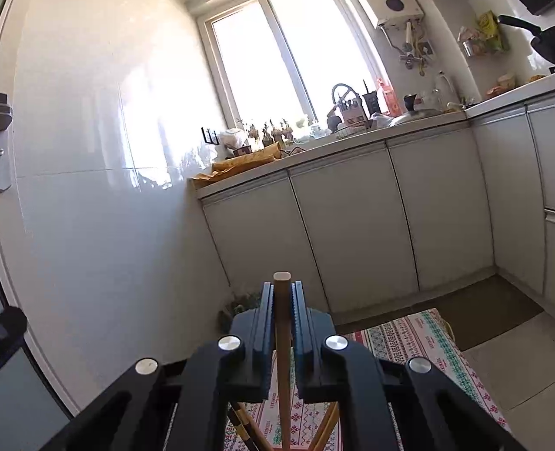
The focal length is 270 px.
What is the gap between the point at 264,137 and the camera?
1.56m

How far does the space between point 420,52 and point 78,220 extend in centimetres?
181.5

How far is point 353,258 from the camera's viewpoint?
1.03 metres

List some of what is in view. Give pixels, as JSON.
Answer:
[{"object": "bright window", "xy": [274, 49]}, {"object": "light wooden chopstick", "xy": [282, 372]}]

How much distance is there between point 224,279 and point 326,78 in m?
1.36

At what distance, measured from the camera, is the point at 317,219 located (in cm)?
102.9

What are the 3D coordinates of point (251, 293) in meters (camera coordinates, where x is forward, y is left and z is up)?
(1.100, 0.109, -0.286)

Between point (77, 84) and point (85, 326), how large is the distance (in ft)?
2.13

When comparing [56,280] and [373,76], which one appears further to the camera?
[373,76]

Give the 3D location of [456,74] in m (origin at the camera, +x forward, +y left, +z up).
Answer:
(1.079, -0.999, 0.854)

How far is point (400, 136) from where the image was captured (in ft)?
2.98

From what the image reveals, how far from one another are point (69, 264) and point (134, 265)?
0.703ft

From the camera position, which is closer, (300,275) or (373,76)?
(300,275)

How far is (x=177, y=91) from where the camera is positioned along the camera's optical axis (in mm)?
1132

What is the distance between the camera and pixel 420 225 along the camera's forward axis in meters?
0.95

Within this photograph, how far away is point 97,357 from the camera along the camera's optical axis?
1.433 feet

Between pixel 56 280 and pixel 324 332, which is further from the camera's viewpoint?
pixel 56 280

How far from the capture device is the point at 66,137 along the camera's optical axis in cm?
49.5
